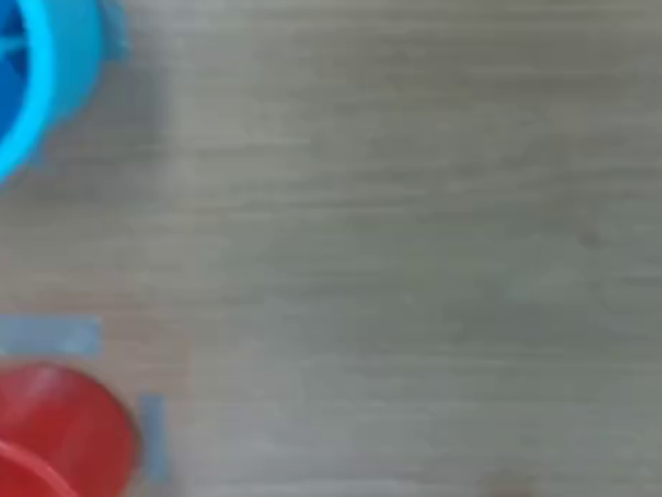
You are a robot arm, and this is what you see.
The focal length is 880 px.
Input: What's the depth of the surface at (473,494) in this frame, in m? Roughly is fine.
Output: 0.39
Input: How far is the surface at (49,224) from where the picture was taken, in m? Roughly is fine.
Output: 0.36
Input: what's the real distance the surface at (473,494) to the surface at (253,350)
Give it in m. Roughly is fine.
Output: 0.12
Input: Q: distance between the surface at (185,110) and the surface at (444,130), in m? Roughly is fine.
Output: 0.10
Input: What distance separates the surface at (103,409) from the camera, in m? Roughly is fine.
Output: 0.37
